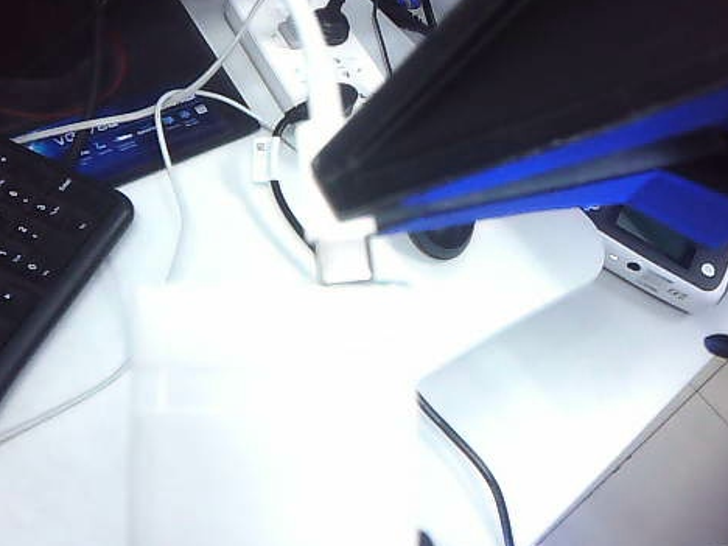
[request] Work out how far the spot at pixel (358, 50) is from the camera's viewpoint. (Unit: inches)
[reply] 24 inches
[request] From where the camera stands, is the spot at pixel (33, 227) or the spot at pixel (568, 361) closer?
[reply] the spot at pixel (33, 227)
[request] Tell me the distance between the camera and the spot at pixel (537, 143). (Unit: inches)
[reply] 4 inches
